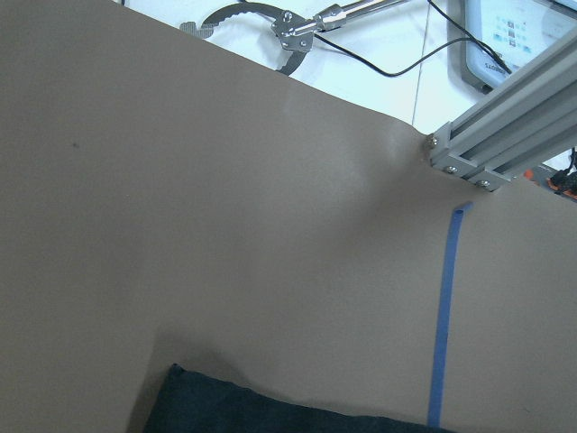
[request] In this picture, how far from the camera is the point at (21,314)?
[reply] 227mm
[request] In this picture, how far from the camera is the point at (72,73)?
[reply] 277mm
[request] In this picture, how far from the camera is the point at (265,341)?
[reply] 264mm
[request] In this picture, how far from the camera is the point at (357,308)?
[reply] 290mm
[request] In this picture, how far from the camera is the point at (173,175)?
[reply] 278mm
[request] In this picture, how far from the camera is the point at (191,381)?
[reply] 236mm
